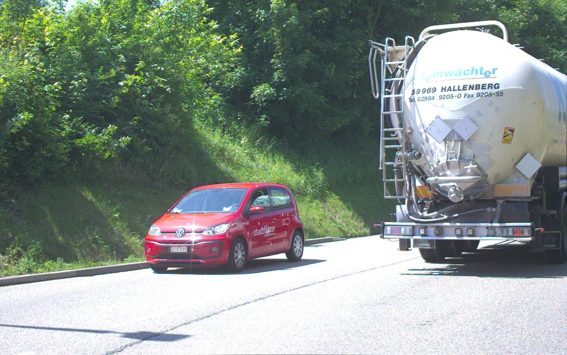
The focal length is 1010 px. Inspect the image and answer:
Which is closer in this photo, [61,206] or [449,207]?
[449,207]

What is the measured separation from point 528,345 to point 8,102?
11252 millimetres

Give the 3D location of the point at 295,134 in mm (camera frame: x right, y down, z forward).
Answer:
(451, -1250, 32025)

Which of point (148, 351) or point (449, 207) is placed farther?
point (449, 207)

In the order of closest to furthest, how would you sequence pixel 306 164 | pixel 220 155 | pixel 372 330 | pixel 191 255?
pixel 372 330 → pixel 191 255 → pixel 220 155 → pixel 306 164

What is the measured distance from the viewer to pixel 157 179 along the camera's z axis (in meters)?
23.4

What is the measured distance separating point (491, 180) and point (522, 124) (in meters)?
0.93

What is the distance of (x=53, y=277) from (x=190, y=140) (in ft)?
33.2

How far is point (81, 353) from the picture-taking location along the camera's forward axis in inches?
364

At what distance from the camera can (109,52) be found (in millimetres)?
22965

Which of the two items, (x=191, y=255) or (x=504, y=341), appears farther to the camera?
(x=191, y=255)

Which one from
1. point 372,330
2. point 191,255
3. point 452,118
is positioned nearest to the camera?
point 372,330

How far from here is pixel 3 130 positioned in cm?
1779

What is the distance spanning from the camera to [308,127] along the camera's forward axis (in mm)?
32141

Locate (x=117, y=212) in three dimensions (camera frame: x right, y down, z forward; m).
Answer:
(-3.33, 0.78, 20.61)

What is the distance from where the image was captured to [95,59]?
2282cm

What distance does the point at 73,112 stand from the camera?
2162 cm

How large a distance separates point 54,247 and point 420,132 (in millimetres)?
6822

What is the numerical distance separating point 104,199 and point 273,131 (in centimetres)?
1156

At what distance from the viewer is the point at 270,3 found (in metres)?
30.6

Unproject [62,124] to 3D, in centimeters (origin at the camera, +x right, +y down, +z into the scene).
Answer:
(-420, -94, 1941)

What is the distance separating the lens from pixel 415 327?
34.7 ft

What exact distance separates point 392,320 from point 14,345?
13.3 feet
